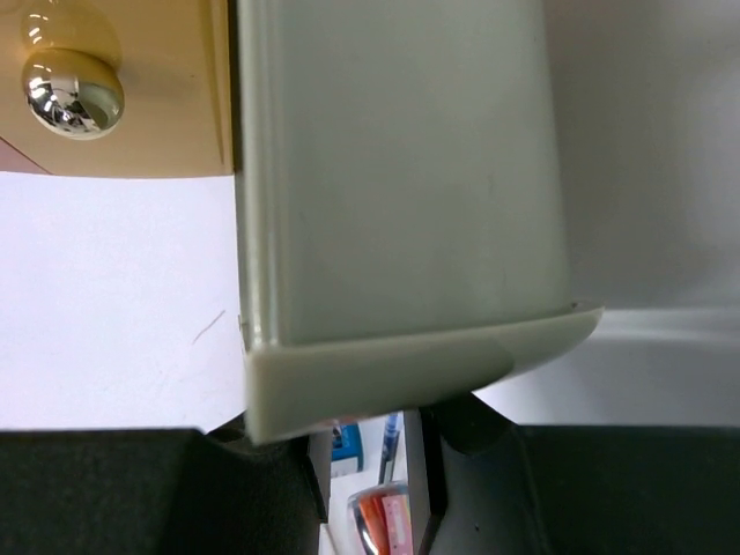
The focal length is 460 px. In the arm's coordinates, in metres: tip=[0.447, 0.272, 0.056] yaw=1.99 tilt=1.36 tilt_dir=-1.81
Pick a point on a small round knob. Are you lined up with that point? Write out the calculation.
Small round knob: pixel (73, 89)
Where the gripper would land if it went straight down: (532, 332)
Error right in the image ≈ -0.006 m
Error up in the image ≈ 0.077 m
Image right, in the arm's axes = (cos(yaw), sin(yaw)) = (cos(1.99), sin(1.99)) = (-0.407, 0.913)
Image up, in the arm's axes = (-sin(yaw), cos(yaw)) = (-0.913, -0.407)
Move = error right × image right + error up × image up = -0.006 × (-0.407, 0.913) + 0.077 × (-0.913, -0.407) = (-0.068, -0.037) m
New position = tip + move = (0.447, 0.272) + (-0.068, -0.037) = (0.379, 0.235) m
Length of the move = √((-0.068)² + (-0.037)²) = 0.077 m
Lined up (within 0.02 m)? 0.077 ≥ 0.02, so no
